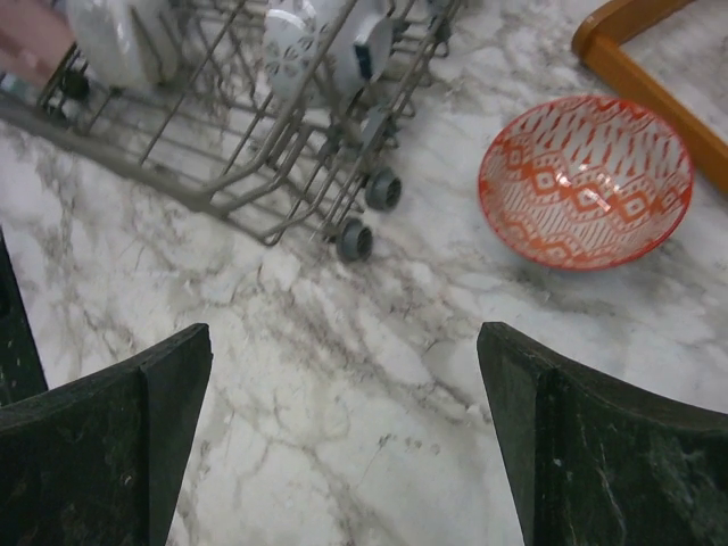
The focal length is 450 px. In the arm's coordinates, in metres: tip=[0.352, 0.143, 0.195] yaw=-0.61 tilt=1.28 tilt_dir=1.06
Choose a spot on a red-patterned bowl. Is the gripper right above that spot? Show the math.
Red-patterned bowl: pixel (585, 181)
Spot straight below the gripper: (437, 393)
Gap right in the image ≈ 0.117 m
Gap up in the image ≈ 0.134 m
Image right, in the arm's axes = (cos(yaw), sin(yaw)) = (cos(-0.61), sin(-0.61)) = (0.820, -0.573)
Image up, in the arm's axes = (-sin(yaw), cos(yaw)) = (0.573, 0.820)
Move = gap right · image right + gap up · image up = 0.117 · (0.820, -0.573) + 0.134 · (0.573, 0.820) = (0.173, 0.043) m
New position = tip + move = (0.352, 0.143) + (0.173, 0.043) = (0.525, 0.186) m
Distance to move = √(0.173² + 0.043²) = 0.178 m
Lined up (within 0.02 m)? 0.178 ≥ 0.02, so no
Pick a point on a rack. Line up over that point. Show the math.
Rack: pixel (193, 131)
Spot straight below the gripper: (437, 393)
Gap right in the image ≈ -0.240 m
Gap up in the image ≈ 0.287 m
Image right, in the arm's axes = (cos(yaw), sin(yaw)) = (cos(-0.61), sin(-0.61)) = (0.820, -0.573)
Image up, in the arm's axes = (-sin(yaw), cos(yaw)) = (0.573, 0.820)
Move = gap right · image right + gap up · image up = -0.240 · (0.820, -0.573) + 0.287 · (0.573, 0.820) = (-0.032, 0.373) m
New position = tip + move = (0.352, 0.143) + (-0.032, 0.373) = (0.320, 0.516) m
Distance to move = √((-0.032)² + 0.373²) = 0.374 m
Lined up before the move (within 0.02 m)? 0.374 ≥ 0.02, so no
